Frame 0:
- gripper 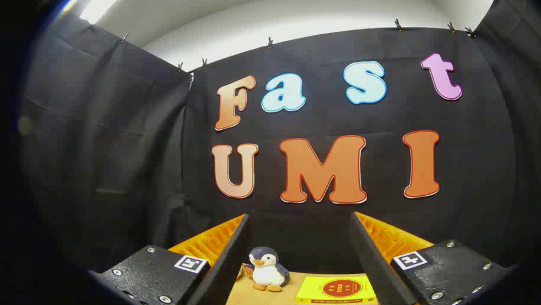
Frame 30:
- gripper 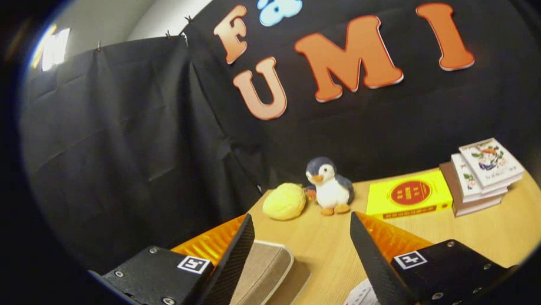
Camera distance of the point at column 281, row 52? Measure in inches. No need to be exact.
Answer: 29 inches.
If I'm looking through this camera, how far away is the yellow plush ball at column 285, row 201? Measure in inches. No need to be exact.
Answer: It's 26 inches away.
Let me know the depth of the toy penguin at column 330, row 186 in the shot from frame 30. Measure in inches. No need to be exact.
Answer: The camera is 24 inches from the toy penguin at column 330, row 186 in the shot from frame 30.
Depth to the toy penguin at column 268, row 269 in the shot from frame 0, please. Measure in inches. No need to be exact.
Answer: 21 inches, roughly.
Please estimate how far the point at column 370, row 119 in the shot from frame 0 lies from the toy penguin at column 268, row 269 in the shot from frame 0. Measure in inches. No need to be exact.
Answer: It comes to 29 inches.
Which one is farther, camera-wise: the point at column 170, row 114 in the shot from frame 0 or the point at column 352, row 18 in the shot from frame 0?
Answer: The point at column 170, row 114 in the shot from frame 0.
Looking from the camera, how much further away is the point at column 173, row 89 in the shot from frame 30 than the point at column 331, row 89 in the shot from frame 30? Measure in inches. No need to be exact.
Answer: My estimate is 13 inches.
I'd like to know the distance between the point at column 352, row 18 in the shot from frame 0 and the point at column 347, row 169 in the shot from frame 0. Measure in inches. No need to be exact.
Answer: Around 39 inches, point to point.
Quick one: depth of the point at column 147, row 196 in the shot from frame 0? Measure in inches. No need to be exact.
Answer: That's 37 inches.
